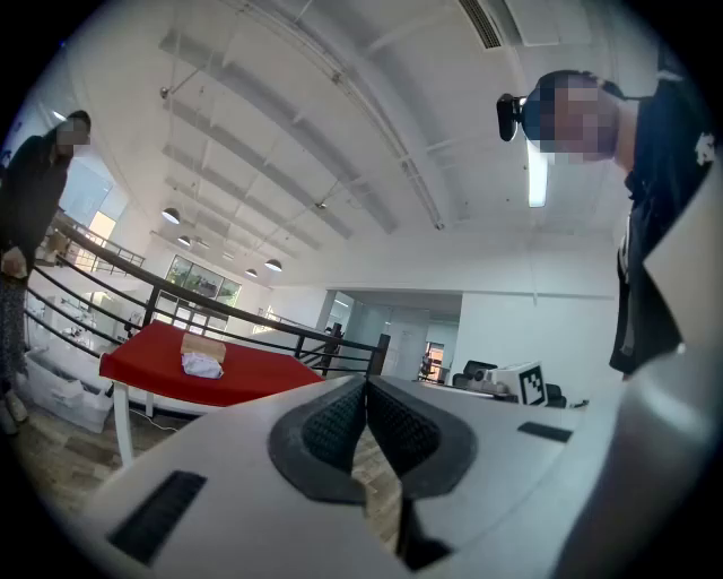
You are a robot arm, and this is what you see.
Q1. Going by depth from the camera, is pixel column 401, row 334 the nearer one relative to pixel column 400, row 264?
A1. no

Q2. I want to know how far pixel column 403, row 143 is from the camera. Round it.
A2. 1.7 meters

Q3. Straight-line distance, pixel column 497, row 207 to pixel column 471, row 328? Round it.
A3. 2.1 meters

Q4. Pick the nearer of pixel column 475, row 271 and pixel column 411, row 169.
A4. pixel column 411, row 169

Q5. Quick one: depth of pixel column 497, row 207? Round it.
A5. 2.3 meters

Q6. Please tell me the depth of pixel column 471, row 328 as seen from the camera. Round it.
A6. 2.2 meters

